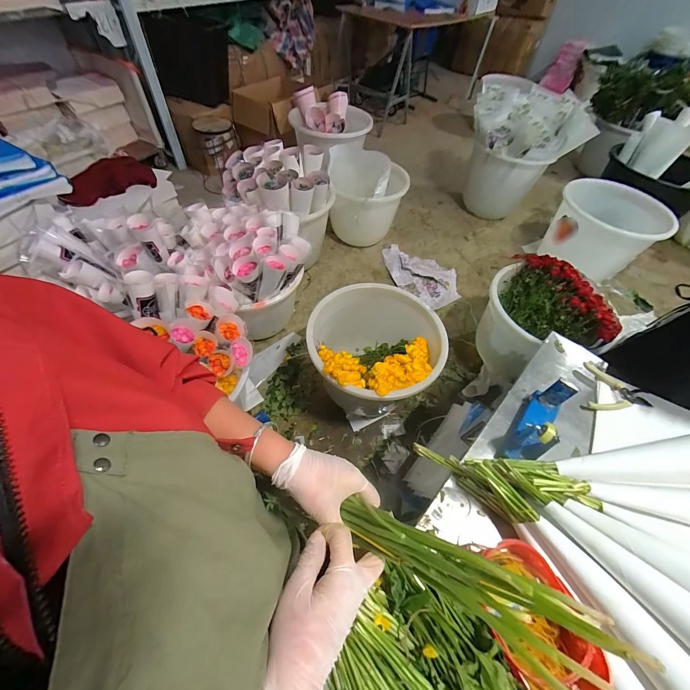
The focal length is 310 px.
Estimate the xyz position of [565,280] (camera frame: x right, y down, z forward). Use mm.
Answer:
(1072, -313, 1483)

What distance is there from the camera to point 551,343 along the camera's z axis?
0.88m

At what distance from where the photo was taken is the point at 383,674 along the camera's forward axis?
1.495 feet

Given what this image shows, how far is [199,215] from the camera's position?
4.649ft

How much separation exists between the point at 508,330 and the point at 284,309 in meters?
1.09

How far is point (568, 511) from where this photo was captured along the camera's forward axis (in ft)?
1.73

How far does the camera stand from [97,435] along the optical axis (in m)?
0.20

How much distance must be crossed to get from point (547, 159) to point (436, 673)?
113.71 inches

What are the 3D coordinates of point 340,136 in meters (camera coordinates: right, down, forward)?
(-0.037, -1.679, 2.453)

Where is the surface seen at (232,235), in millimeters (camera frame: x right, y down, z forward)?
(-514, -500, 1389)

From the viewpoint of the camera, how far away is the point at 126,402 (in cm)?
22.7

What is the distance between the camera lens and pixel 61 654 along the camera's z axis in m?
0.13

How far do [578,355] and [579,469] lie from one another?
1.288 ft

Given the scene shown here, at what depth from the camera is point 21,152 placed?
131.8 centimetres

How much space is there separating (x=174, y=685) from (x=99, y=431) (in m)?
0.15

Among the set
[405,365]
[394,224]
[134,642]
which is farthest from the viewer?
[394,224]

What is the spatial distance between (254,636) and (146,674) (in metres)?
0.08

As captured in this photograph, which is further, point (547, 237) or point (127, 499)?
point (547, 237)

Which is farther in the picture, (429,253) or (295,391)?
(429,253)

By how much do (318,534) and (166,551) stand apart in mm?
160

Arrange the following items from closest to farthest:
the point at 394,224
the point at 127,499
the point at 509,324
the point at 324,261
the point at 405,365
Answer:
1. the point at 127,499
2. the point at 405,365
3. the point at 509,324
4. the point at 324,261
5. the point at 394,224

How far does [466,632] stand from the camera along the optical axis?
468 millimetres

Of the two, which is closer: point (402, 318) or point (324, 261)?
point (402, 318)
